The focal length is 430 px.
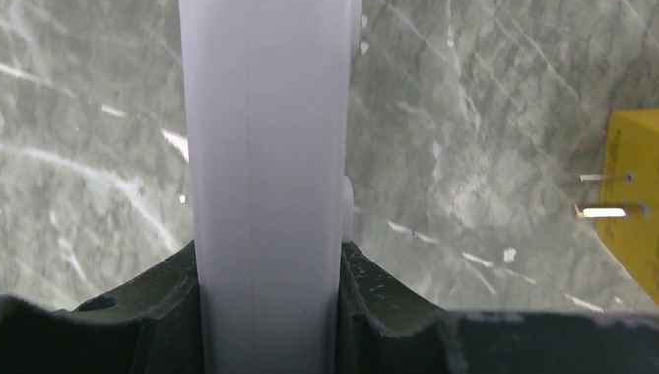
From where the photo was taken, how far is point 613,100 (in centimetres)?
18.7

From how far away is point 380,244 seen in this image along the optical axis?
0.697 feet

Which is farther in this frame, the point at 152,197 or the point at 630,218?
the point at 152,197

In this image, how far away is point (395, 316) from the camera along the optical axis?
72 millimetres

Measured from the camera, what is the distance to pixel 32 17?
6.86 inches

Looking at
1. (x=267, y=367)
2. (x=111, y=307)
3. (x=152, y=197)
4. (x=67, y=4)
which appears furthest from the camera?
(x=152, y=197)

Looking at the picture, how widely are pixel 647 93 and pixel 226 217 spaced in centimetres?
19.0

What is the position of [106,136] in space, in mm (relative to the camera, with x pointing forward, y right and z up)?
(193, -106, 24)

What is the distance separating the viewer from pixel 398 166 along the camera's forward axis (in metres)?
0.198

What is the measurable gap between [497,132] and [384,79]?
56 millimetres

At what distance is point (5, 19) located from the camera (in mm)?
174

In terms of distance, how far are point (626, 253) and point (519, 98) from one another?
0.075 meters

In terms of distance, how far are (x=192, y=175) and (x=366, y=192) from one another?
12.8 centimetres

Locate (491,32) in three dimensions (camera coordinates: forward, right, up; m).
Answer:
(0.177, 0.066, 0.063)

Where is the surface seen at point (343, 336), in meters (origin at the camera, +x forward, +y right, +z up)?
(0.091, 0.003, -0.032)

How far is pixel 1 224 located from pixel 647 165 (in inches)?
11.53

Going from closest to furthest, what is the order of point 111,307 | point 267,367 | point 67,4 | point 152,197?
point 111,307 → point 267,367 → point 67,4 → point 152,197

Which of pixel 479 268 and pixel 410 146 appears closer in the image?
pixel 410 146

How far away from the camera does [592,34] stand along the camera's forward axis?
17.7 centimetres

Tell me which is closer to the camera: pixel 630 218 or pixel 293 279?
pixel 293 279

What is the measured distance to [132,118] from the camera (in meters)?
0.190

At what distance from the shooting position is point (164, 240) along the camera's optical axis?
0.213 meters

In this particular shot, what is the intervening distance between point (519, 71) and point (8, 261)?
0.893 ft
